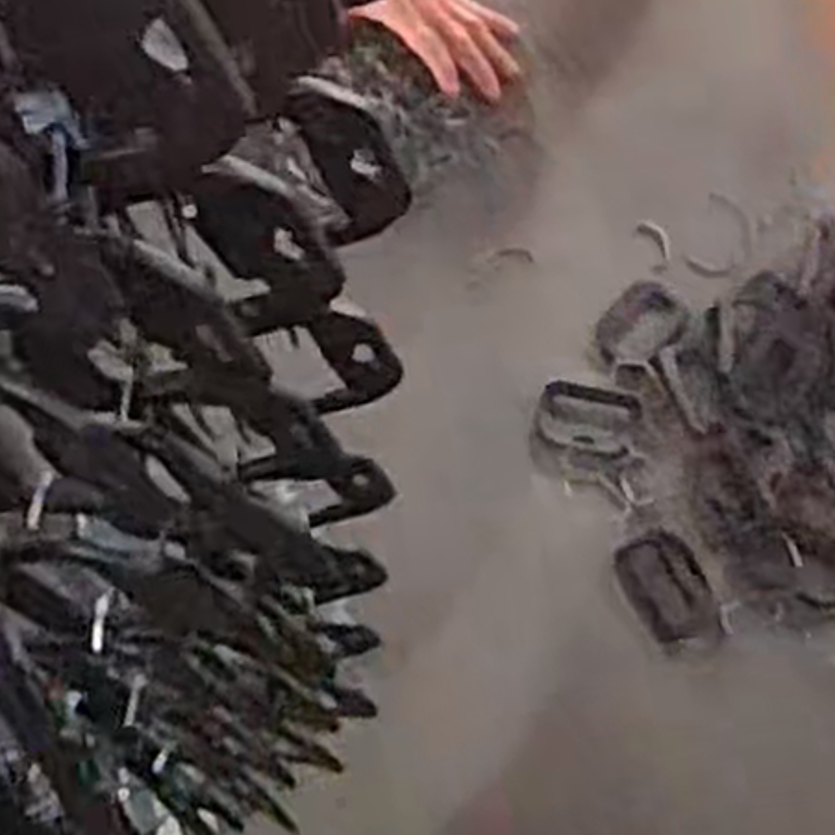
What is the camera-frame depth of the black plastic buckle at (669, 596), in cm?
83.7
